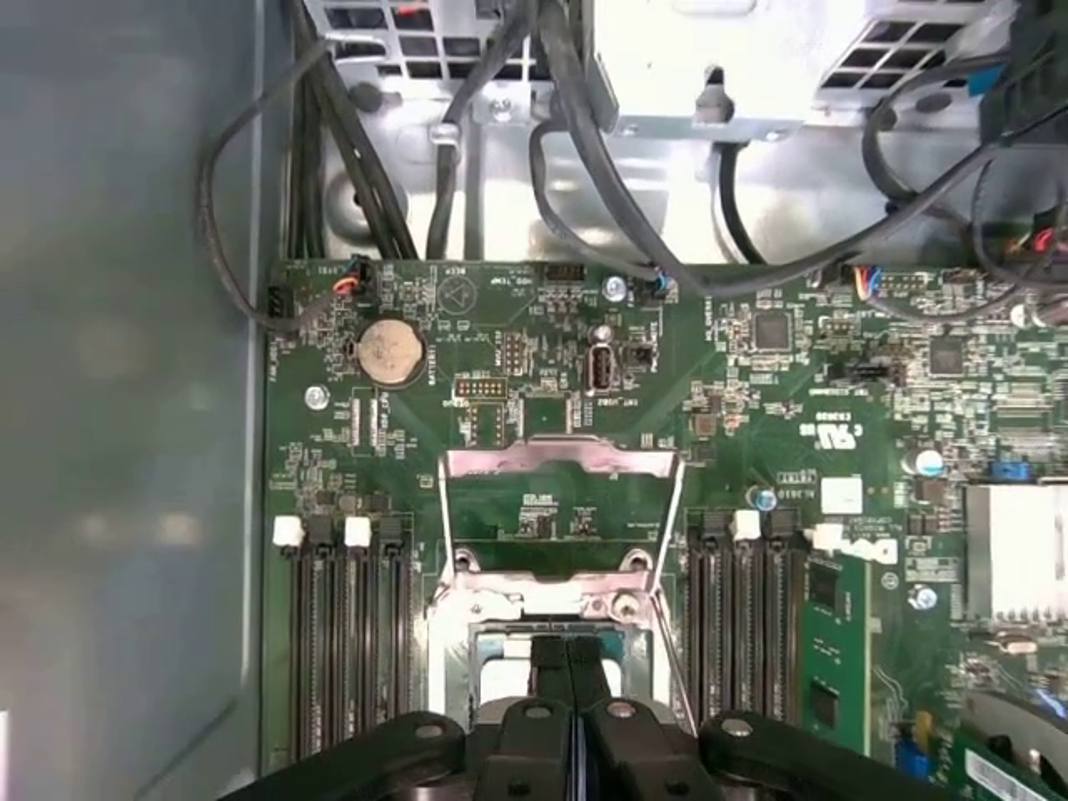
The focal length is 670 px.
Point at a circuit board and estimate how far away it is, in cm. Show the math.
Location: (806, 408)
Endpoints: (266, 512), (965, 529)
Apparent span = sqrt((965 - 266)^2 + (529 - 512)^2) = 699 px
True span ≈ 22.5 cm
Depth = focal length * true span / apparent span = 670 * 22.5 / 699 = 21.6 cm
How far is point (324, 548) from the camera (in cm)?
19.4
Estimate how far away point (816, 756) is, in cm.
9.8
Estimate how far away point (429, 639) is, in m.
0.206
